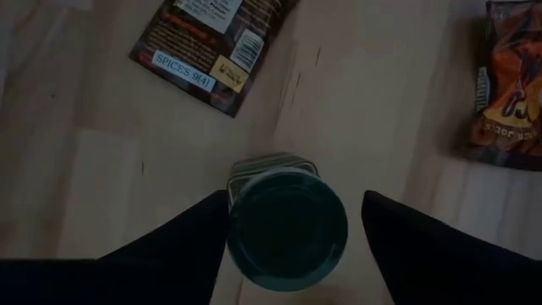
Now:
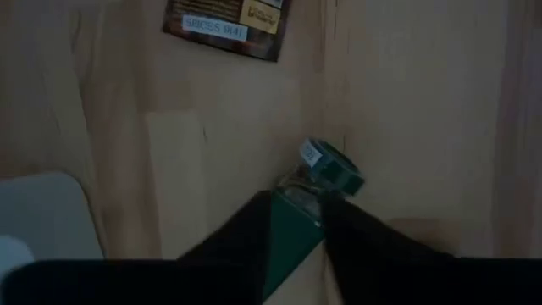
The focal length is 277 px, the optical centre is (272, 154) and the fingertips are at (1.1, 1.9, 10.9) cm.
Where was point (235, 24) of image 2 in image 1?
[205, 74]
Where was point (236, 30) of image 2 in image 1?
[204, 80]
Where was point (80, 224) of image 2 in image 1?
out of view
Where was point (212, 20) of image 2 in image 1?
[184, 64]
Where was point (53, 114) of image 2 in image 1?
out of view
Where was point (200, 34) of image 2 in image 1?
[168, 72]
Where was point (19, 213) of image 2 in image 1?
out of view
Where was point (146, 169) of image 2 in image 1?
[60, 187]
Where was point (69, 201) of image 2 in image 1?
out of view
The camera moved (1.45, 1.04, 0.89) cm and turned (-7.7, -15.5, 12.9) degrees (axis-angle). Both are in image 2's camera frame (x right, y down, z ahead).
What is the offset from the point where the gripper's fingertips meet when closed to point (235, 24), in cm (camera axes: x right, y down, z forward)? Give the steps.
Same point in image 1: (205, 74)
Lens distortion: small
Without the rotation = (205, 74) rotated by (7.7, 15.5, -12.9) degrees = (259, 45)
Disparity in x = 259 − 235 = 24 px
Pixels from centre = 259 − 272 = -13 px
Depth = (focal length × move right − pixels from centre × move ahead) / disparity = (277 × 1.45 − (-13) × 0.89) / 24 = (401.65 − (-11.57)) / 24 = 413.22 / 24 = 17.2 cm
Right of the camera = (x − centre x) × depth / focal length = (235 − 272) × 17.2 / 277 = -2.3 cm
Down from the camera = (y − centre y) × depth / focal length = (24 − 154) × 17.2 / 277 = -8.1 cm
From the fingertips = (right, down, depth) − fingertips = (-2.3, -8.1, 17.2) − (1.1, 1.9, 10.9) = (-3.4, -10.0, 6.3) cm
Between the fingers? no
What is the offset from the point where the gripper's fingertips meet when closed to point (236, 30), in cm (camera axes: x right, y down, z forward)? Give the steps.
Same point in image 1: (204, 80)
Lens distortion: small
Without the rotation = (204, 80) rotated by (7.7, 15.5, -12.9) degrees = (260, 51)
Disparity in x = 260 − 236 = 24 px
Pixels from centre = 260 − 272 = -12 px
Depth = (focal length × move right − pixels from centre × move ahead) / disparity = (277 × 1.45 − (-12) × 0.89) / 24 = (401.65 − (-10.68)) / 24 = 412.33 / 24 = 17.2 cm
Right of the camera = (x − centre x) × depth / focal length = (236 − 272) × 17.2 / 277 = -2.2 cm
Down from the camera = (y − centre y) × depth / focal length = (30 − 154) × 17.2 / 277 = -7.7 cm
From the fingertips = (right, down, depth) − fingertips = (-2.2, -7.7, 17.2) − (1.1, 1.9, 10.9) = (-3.3, -9.6, 6.3) cm
Between the fingers? no
